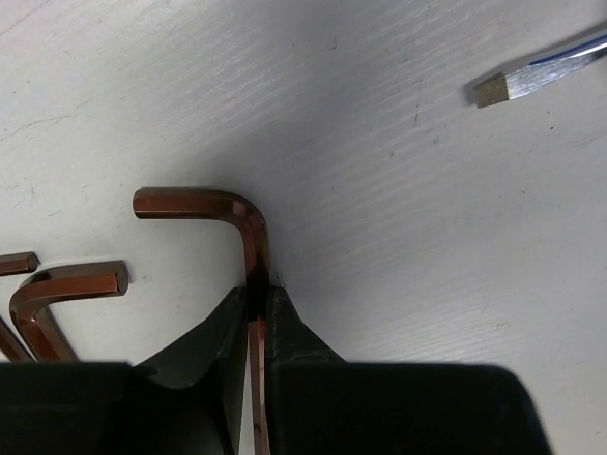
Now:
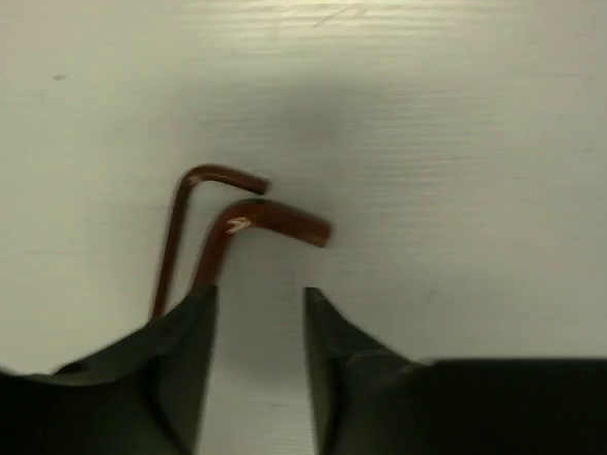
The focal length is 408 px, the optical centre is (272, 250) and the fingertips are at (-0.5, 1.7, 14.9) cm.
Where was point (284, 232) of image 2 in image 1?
[77, 299]
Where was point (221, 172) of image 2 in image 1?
out of view
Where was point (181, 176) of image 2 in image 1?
out of view
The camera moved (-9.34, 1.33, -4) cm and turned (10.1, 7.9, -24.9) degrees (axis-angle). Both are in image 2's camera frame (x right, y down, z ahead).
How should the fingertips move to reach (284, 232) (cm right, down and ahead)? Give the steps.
Same point in image 1: (77, 299)
Lens distortion: small
Without the rotation = (77, 299) rotated by (-10.1, -7.9, 24.9) degrees = (-20, 269)
Disparity in x = -20 − 284 = -304 px
Pixels from centre = -20 − 272 = -292 px
Depth = (focal length × move right − pixels from centre × move ahead) ÷ disparity = (408 × (-9.34) − (-292) × (-4)) ÷ (-304) = (-3810.72 − 1168) ÷ (-304) = -4978.72 ÷ (-304) = 16.4 cm
Right of the camera = (x − centre x) × depth ÷ focal length = (284 − 272) × 16.4 ÷ 408 = 0.5 cm
Down from the camera = (y − centre y) × depth ÷ focal length = (232 − 250) × 16.4 ÷ 408 = -0.7 cm
From the fingertips = (right, down, depth) − fingertips = (0.5, -0.7, 16.4) − (-0.5, 1.7, 14.9) = (1.0, -2.4, 1.5) cm
Is that point where the fingertips would close? no
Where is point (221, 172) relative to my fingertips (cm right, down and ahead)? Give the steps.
Same point in image 1: out of view, so can't triangulate
Depth ≈ 16.1 cm
Right of the camera = (x − centre x) × depth ÷ focal length = (221 − 272) × 16.1 ÷ 408 = -2.0 cm
Down from the camera = (y − centre y) × depth ÷ focal length = (172 − 250) × 16.1 ÷ 408 = -3.1 cm
From the fingertips = (right, down, depth) − fingertips = (-2.0, -3.1, 16.1) − (-0.5, 1.7, 14.9) = (-1.5, -4.8, 1.2) cm
Is that point where the fingertips would close? no
